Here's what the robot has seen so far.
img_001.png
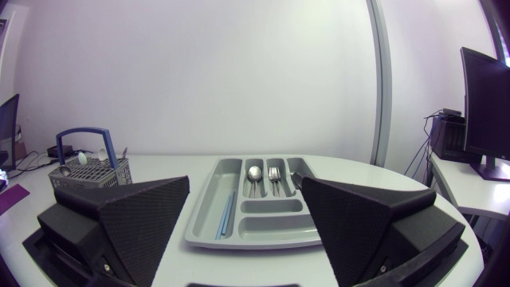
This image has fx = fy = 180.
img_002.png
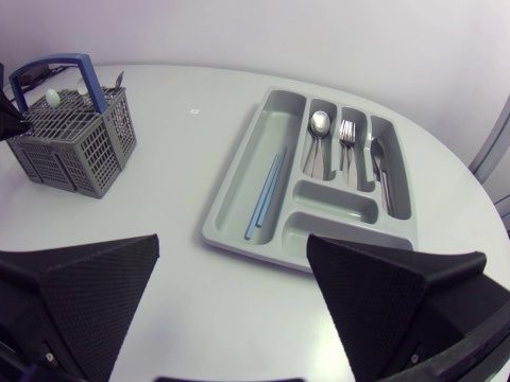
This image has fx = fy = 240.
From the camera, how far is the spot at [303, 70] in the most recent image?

The camera is separated from the spot at [303, 70] in the most recent image by 63.3 cm.

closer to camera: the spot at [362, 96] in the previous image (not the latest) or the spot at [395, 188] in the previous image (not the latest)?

Between the spot at [362, 96] in the previous image (not the latest) and the spot at [395, 188] in the previous image (not the latest), the one that comes first in depth is the spot at [395, 188] in the previous image (not the latest).

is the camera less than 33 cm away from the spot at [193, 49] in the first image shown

No.

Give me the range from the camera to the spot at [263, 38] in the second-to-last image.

The camera is separated from the spot at [263, 38] in the second-to-last image by 71.1 cm.

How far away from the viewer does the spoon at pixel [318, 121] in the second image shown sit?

Relative to the camera, the spoon at pixel [318, 121] in the second image shown sits at a depth of 46.0 cm.

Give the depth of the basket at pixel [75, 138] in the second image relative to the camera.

The basket at pixel [75, 138] in the second image appears at a camera distance of 23.6 cm.

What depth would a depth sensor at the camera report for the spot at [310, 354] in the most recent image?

The depth at the spot at [310, 354] in the most recent image is 21.9 cm.

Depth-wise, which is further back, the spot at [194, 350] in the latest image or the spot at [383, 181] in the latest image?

Between the spot at [383, 181] in the latest image and the spot at [194, 350] in the latest image, the one that lies farther from the camera is the spot at [383, 181] in the latest image.

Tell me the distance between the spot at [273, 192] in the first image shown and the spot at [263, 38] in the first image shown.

A string stretched from the spot at [273, 192] in the first image shown to the spot at [263, 38] in the first image shown would measure 62.8 cm.

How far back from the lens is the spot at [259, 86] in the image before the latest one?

The range from the camera to the spot at [259, 86] in the image before the latest one is 75.8 cm.

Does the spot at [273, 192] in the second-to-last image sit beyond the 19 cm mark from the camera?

Yes.

